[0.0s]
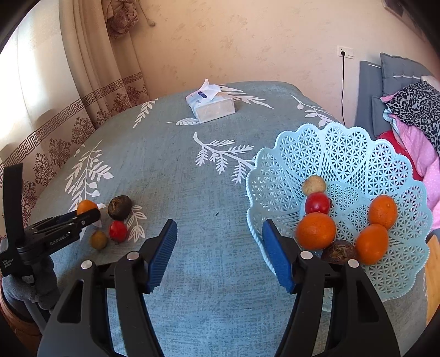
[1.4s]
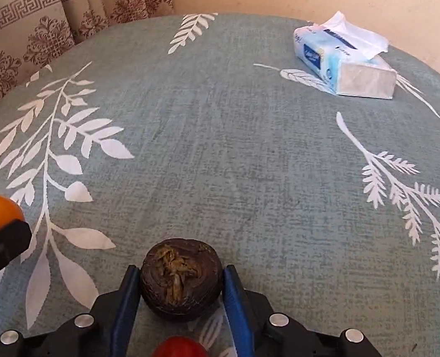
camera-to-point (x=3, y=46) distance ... 13.1 inches
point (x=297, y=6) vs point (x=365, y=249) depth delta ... 26.7 inches
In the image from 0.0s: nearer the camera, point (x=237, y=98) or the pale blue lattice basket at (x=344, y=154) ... the pale blue lattice basket at (x=344, y=154)
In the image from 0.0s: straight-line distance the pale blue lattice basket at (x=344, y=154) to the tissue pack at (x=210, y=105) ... 11.2 inches
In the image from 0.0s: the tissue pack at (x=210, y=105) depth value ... 13.8 inches
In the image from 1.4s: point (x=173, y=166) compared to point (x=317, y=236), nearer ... point (x=317, y=236)
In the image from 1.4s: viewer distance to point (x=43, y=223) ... 5.9 inches
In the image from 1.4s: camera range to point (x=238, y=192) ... 6.6 inches
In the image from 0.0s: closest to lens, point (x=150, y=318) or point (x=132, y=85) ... point (x=150, y=318)
